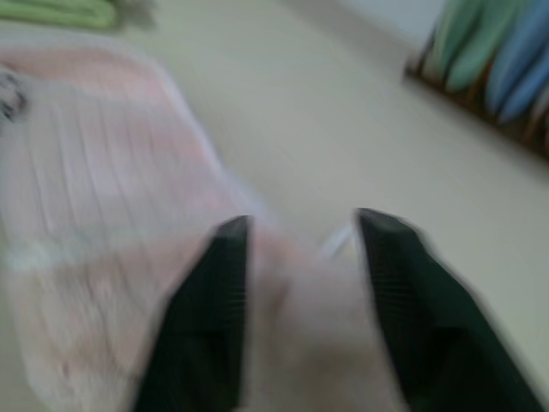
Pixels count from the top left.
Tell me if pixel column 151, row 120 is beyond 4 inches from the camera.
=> yes
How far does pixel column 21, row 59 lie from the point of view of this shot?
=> 8.3 inches
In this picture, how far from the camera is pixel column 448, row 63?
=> 14.6 inches
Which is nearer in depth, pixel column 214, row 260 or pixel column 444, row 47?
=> pixel column 214, row 260
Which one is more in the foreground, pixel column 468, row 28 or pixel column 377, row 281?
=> pixel column 377, row 281
